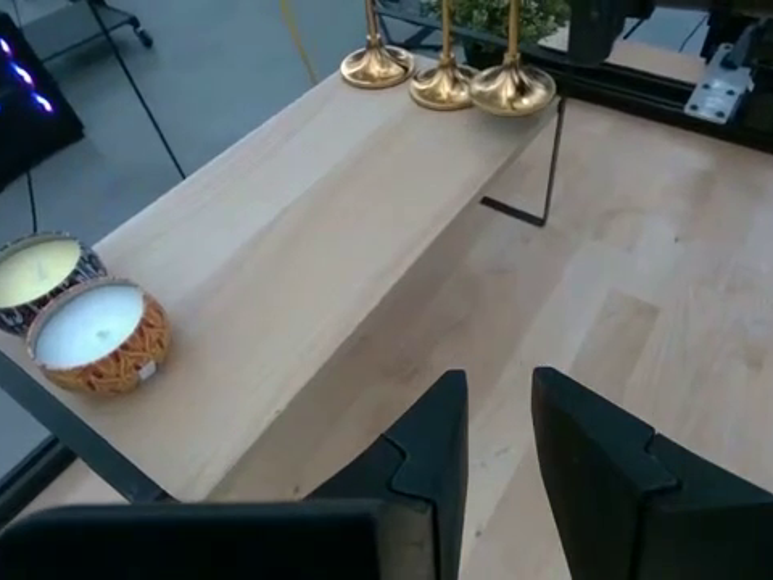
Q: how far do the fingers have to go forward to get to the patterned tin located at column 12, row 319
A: 15.2 cm
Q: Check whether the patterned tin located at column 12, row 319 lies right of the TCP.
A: Nope
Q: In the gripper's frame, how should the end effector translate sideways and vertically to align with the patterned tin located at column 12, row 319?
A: Left: 23.9 cm and down: 4.9 cm
